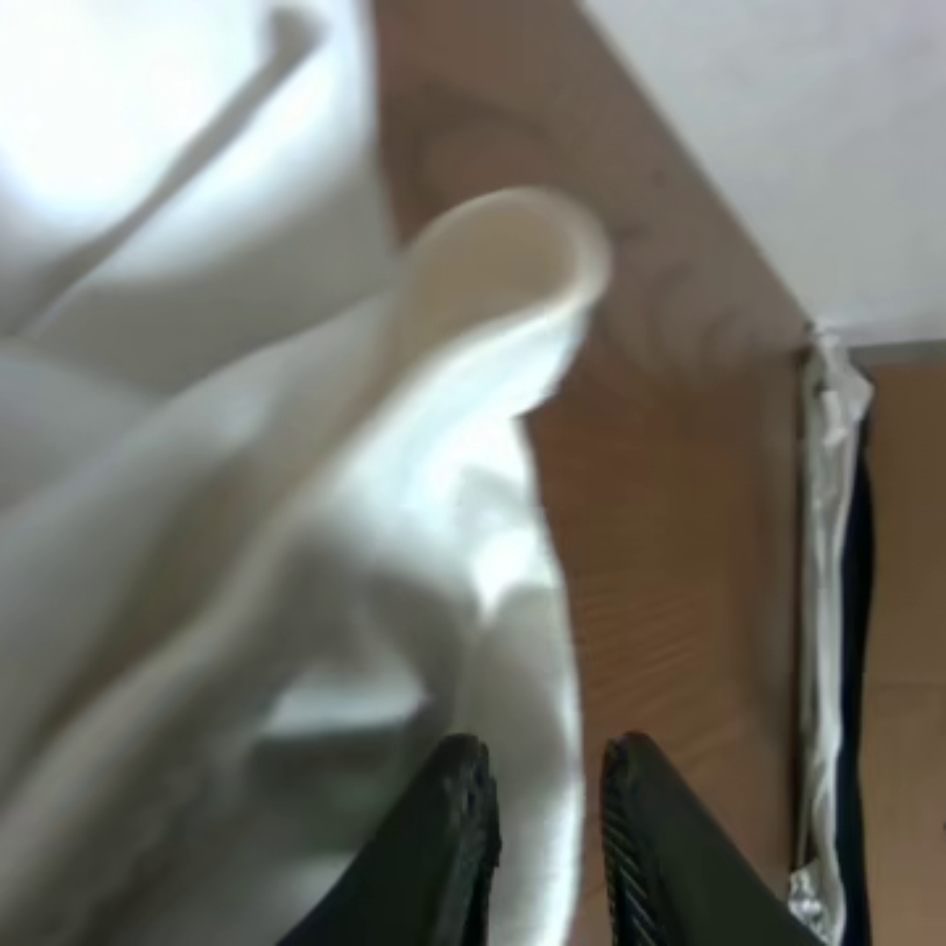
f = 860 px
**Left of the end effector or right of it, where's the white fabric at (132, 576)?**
Pretty sure it's left.

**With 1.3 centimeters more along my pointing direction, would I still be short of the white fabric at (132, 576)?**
yes

